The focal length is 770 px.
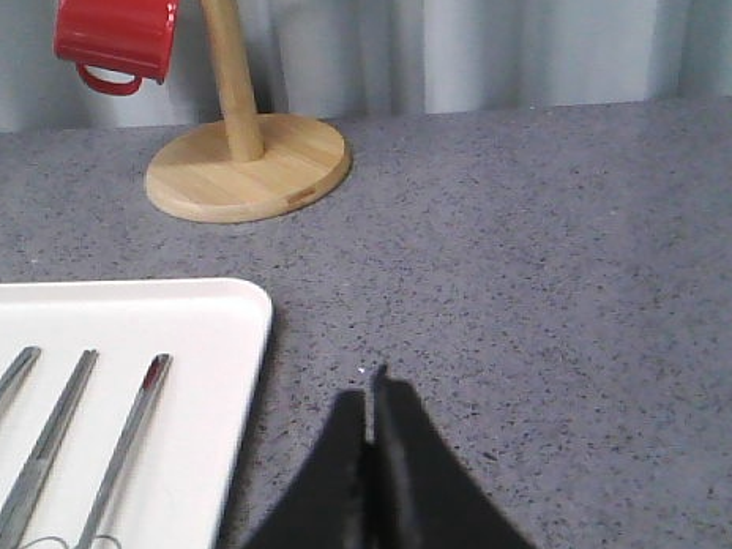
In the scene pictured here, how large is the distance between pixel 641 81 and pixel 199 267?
0.378 m

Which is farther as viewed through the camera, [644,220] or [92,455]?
[644,220]

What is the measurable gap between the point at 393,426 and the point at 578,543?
24.0 centimetres

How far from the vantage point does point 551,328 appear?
0.409 metres

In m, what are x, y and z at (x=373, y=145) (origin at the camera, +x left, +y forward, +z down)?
(-0.005, 0.590, -0.099)

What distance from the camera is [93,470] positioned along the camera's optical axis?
1.165 feet

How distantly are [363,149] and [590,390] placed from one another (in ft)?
0.928

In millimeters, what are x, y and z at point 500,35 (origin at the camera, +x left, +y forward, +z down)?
(-105, 598, -186)

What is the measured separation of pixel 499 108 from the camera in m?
0.629

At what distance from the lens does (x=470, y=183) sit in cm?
53.5

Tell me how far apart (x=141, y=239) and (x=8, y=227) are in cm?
9.9

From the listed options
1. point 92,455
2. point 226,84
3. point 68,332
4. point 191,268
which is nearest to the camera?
point 92,455

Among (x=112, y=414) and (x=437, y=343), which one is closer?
(x=112, y=414)

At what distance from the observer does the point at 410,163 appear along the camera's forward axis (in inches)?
22.17

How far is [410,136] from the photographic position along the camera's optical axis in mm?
597

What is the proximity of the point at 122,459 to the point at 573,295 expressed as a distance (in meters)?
0.247

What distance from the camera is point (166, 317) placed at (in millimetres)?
436

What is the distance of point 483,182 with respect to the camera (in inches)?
21.08

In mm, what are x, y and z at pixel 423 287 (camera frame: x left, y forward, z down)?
(-33, 446, 8)

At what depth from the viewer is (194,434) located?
0.367 m

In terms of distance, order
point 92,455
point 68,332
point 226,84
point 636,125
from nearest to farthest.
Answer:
1. point 92,455
2. point 68,332
3. point 226,84
4. point 636,125

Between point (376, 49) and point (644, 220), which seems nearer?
point (644, 220)

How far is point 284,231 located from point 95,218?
0.442 ft
